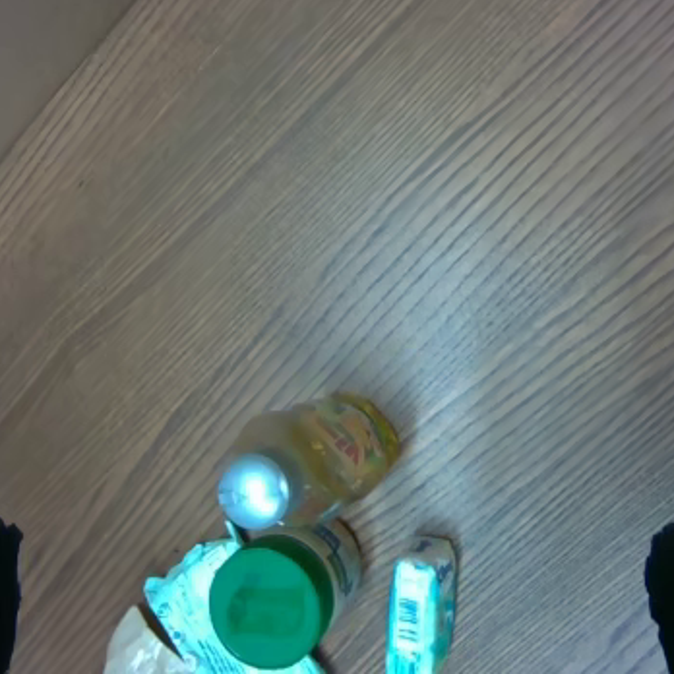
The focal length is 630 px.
Operator: Which way should I jog the tool to line it up with the green packet at 425,570, left or right?
Robot: right
Operator: Moving forward 3 inches along where it's aimed, does the hand stay short of the green packet at 425,570? Yes or no?
Robot: yes
Operator: From the wrist camera's point of view, how high or low is the green packet at 425,570 relative to the gripper's aim?
Robot: down by 7.7 inches
